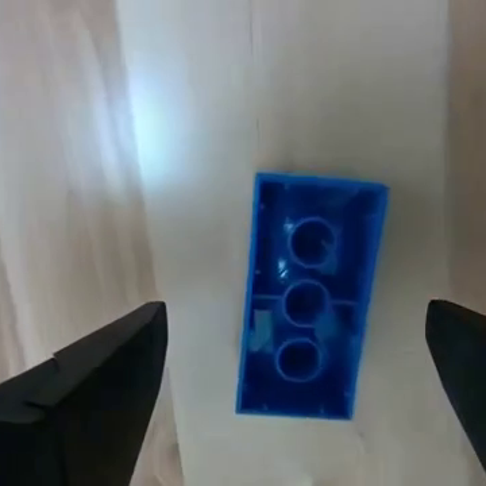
In the tool frame, the blue block at pixel (x=308, y=312)'s up/down displacement from the approach line is 0.1 cm up.
Centering the tool tip on the blue block at pixel (x=308, y=312) calls for a sideways translation of 0.3 cm right.
The camera is separated from the blue block at pixel (x=308, y=312) by 11.3 cm.
